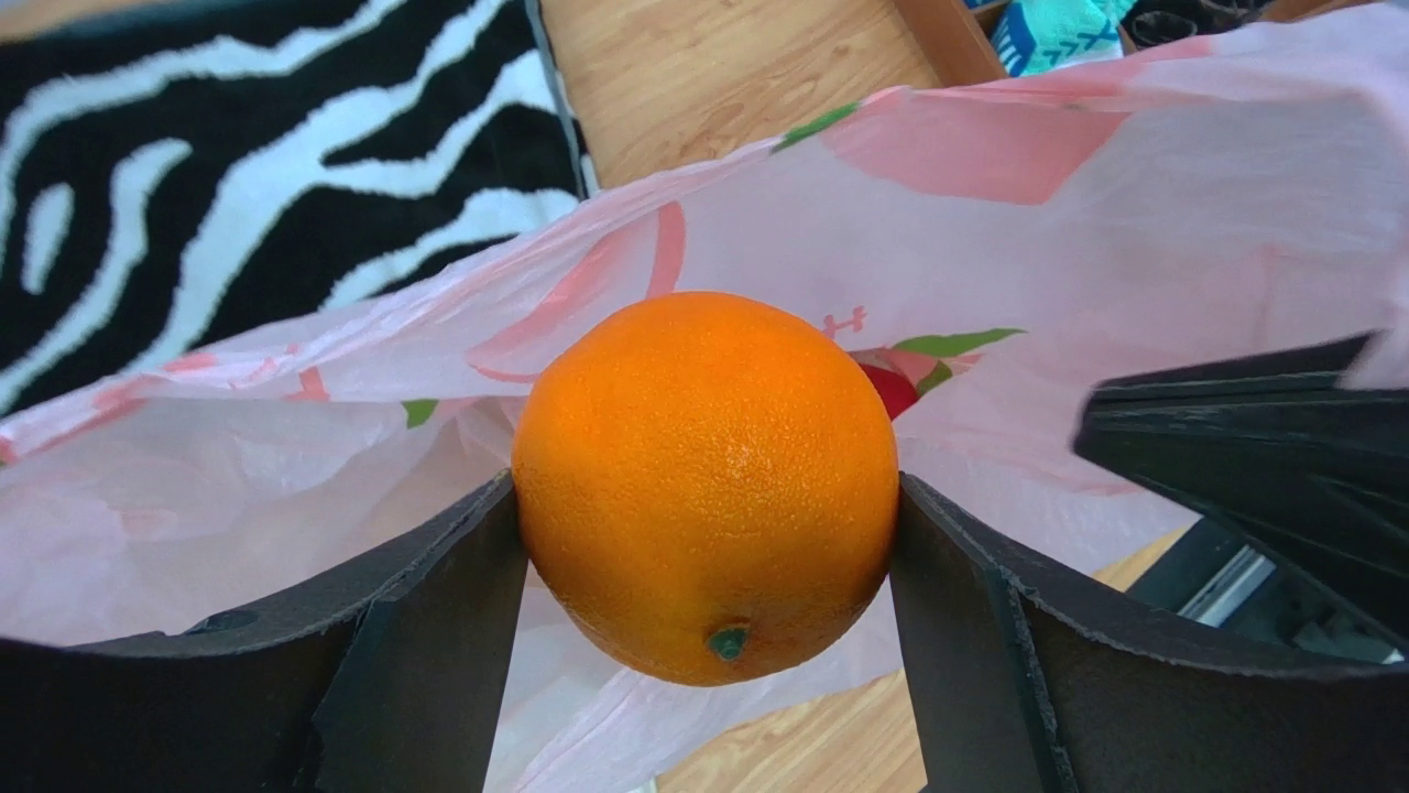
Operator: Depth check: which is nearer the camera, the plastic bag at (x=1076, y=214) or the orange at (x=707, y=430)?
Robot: the orange
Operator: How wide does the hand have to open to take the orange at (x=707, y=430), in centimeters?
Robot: I'd put it at 6.7 cm.
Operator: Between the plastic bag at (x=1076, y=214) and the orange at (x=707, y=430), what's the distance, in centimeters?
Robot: 11.9 cm
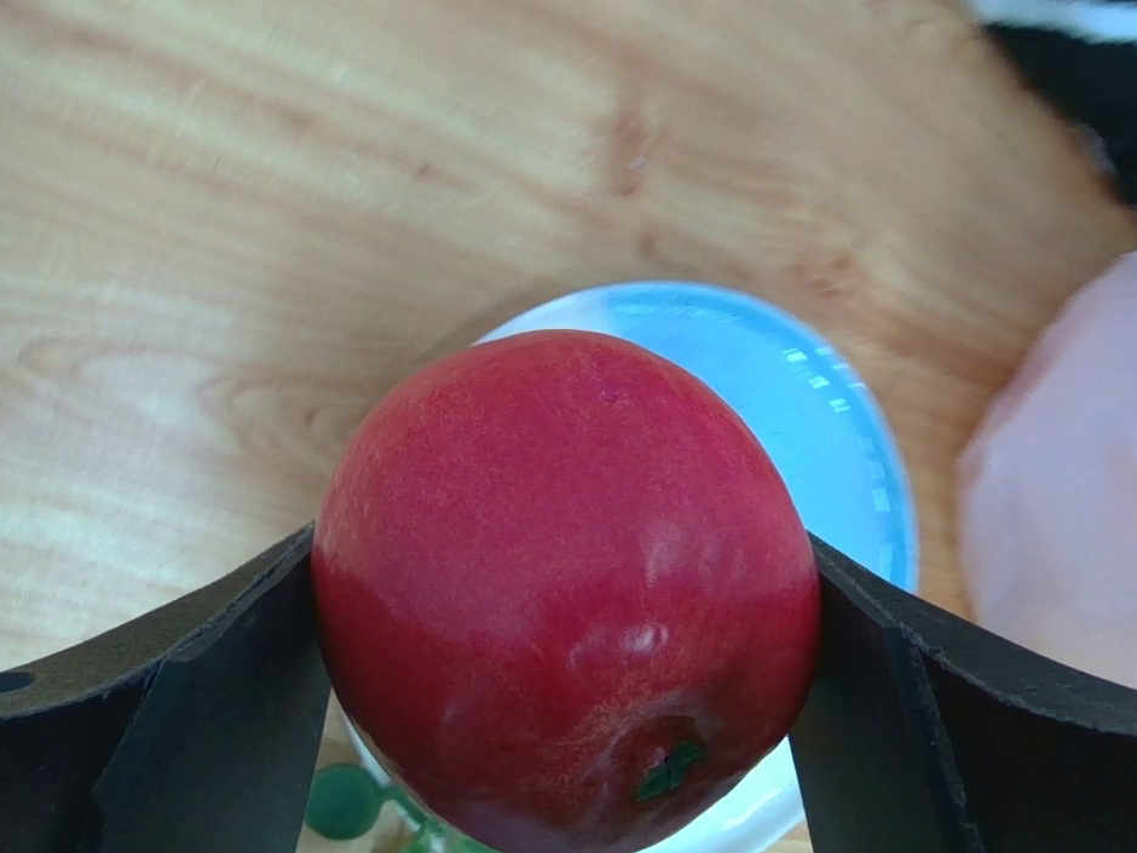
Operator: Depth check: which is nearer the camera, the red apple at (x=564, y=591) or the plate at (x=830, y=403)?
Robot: the red apple
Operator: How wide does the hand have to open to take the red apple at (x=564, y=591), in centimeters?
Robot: I'd put it at 6.7 cm.
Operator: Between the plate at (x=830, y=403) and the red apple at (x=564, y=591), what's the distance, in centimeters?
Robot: 21.3 cm
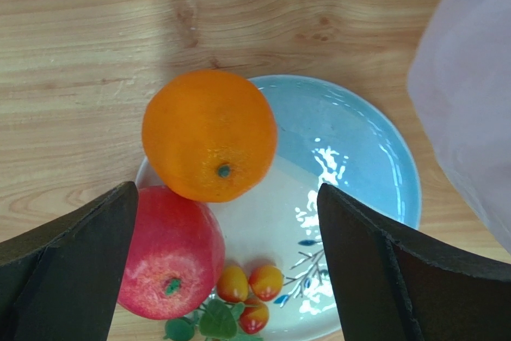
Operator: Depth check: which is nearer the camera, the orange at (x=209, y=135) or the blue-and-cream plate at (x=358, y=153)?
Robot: the orange
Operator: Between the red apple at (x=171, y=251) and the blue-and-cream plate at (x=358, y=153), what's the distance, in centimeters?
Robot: 14.6 cm
